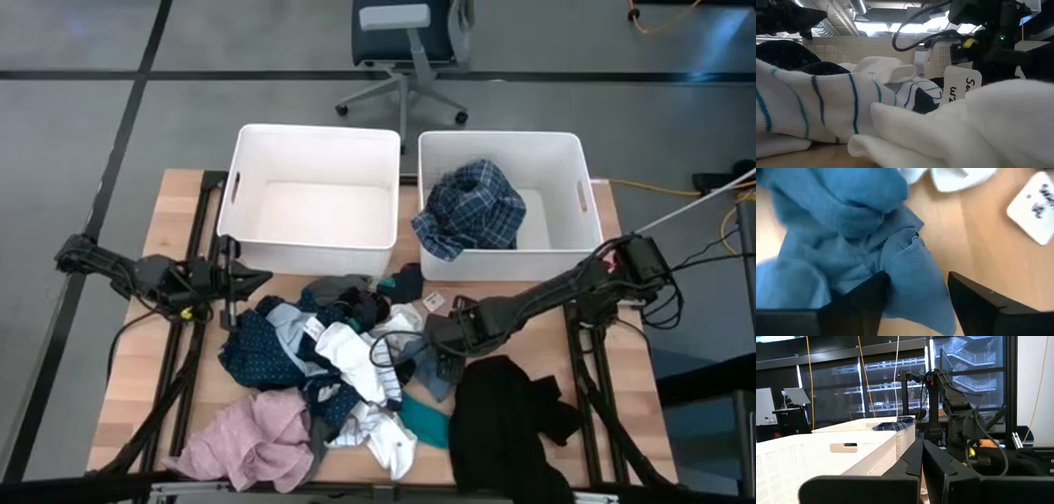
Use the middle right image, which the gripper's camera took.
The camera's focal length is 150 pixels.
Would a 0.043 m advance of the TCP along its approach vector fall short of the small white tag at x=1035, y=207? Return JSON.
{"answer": false}
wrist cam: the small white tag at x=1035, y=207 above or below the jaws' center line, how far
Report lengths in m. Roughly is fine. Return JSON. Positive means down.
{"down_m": -0.05}
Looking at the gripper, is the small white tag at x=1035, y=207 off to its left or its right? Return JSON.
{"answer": "right"}
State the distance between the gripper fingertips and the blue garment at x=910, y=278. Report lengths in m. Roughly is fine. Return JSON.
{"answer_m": 0.02}
